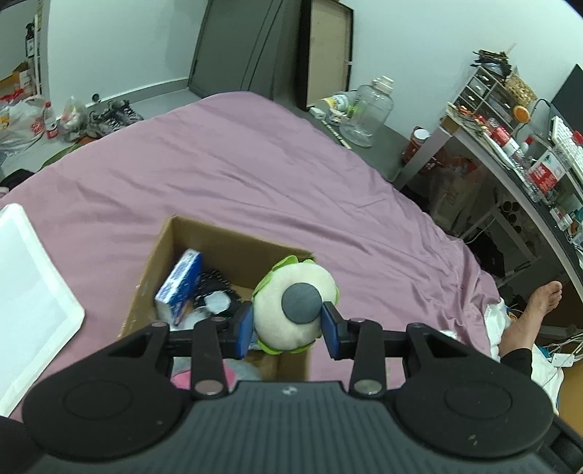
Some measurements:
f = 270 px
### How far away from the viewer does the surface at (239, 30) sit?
about 41.0 inches

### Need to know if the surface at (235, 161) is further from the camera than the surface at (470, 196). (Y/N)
N

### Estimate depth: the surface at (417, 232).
about 19.9 inches

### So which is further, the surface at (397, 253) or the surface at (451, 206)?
the surface at (451, 206)

